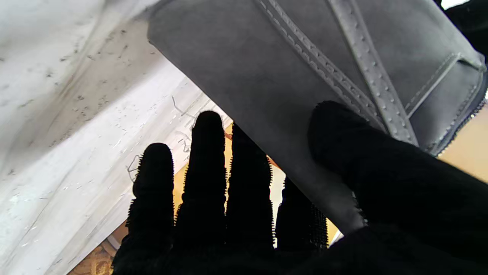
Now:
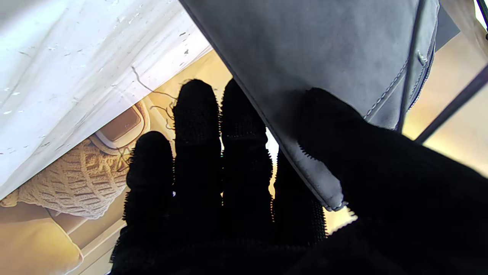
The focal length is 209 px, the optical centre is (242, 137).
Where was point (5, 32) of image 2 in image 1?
[29, 189]
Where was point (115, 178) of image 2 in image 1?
out of view
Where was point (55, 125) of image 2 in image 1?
[68, 242]
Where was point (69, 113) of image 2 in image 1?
[81, 228]
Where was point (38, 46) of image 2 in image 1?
[54, 190]
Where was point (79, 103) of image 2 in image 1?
[91, 217]
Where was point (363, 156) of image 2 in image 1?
on the gripper
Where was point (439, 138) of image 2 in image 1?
hidden
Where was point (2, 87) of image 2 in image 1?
[23, 226]
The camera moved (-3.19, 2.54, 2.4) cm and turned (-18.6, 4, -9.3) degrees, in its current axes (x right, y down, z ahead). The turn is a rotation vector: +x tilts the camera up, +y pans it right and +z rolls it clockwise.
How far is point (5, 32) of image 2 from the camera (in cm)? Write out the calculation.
Match in image 1: (29, 189)
Lens distortion: too large to triangulate
Estimated depth ~ 12.0 cm
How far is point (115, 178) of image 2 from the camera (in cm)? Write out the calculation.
Match in image 1: out of view, so can't triangulate
Estimated depth ~ 45.9 cm
